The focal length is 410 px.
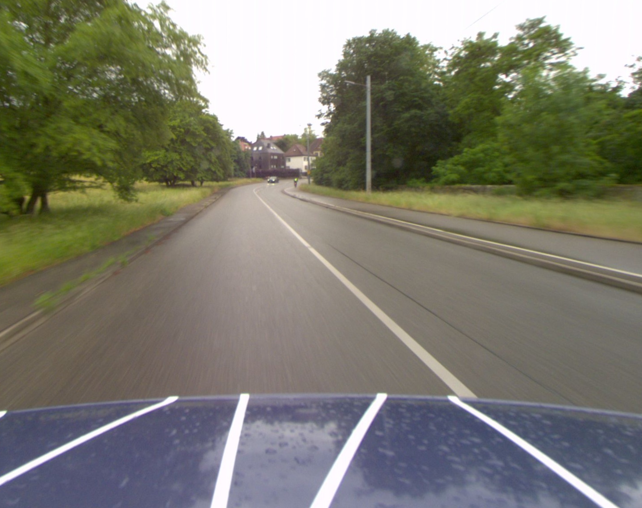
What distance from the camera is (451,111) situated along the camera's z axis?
102 ft

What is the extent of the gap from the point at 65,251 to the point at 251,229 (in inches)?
301

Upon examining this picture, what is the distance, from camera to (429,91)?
34.4 metres

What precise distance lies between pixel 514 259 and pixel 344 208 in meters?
15.5

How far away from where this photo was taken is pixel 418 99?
110ft

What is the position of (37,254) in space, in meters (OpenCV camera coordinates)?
(-5.50, 0.08, 7.09)

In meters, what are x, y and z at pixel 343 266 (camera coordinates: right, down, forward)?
(0.35, 0.22, 8.48)

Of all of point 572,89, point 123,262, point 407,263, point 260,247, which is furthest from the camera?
point 572,89

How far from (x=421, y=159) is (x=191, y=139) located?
23.6m

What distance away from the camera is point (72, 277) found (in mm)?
6757

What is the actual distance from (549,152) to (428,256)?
40.3ft

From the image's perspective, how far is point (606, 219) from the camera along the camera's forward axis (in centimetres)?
1237

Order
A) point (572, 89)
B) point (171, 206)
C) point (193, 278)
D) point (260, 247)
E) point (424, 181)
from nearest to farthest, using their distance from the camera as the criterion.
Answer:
point (193, 278) < point (260, 247) < point (572, 89) < point (171, 206) < point (424, 181)

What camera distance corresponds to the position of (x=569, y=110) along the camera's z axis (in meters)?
17.0

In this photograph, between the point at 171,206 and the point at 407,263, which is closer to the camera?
the point at 407,263

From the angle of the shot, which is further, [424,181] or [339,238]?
[424,181]

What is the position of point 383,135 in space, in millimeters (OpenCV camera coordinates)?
(5080, -10128, 35275)

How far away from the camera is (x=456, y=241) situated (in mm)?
11346

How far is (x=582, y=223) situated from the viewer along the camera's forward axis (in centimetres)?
1213

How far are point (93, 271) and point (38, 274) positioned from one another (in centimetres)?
96

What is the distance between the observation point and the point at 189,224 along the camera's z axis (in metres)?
16.1

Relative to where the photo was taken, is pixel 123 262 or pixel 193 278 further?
pixel 123 262

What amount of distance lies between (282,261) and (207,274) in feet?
6.23
